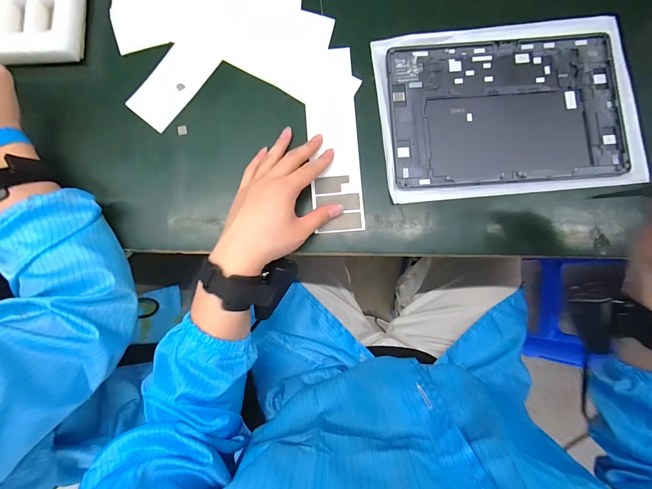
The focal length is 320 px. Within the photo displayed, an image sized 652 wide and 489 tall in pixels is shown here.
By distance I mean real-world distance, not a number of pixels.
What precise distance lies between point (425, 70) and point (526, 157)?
154 millimetres

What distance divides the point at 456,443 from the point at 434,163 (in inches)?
10.72

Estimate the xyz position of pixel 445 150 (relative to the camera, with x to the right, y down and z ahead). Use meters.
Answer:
(0.137, -0.108, 0.362)

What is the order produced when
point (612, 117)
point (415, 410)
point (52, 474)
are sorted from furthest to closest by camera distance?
point (52, 474), point (612, 117), point (415, 410)

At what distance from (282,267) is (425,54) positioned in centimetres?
30.1

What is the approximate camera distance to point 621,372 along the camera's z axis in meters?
0.289

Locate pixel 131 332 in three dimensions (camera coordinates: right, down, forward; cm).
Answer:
(-20.6, 9.3, 33.5)

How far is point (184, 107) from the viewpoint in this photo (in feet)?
1.250

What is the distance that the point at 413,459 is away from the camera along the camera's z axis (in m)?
0.231

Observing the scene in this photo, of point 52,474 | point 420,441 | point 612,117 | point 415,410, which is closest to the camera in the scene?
point 420,441

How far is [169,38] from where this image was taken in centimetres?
38.8

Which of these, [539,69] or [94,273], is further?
[539,69]

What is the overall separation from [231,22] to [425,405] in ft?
1.561

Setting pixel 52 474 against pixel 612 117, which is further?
pixel 52 474

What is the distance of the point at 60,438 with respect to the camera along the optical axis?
0.433 metres

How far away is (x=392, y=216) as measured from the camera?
14.06 inches

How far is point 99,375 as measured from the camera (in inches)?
11.91

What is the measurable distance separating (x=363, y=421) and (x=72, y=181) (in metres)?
0.410

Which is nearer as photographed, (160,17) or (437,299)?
(160,17)

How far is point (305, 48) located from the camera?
38.4cm

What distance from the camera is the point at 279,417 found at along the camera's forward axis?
13.63 inches

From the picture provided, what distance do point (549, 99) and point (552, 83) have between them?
0.021m

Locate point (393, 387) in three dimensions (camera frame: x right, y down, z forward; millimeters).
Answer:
(67, 142, 312)
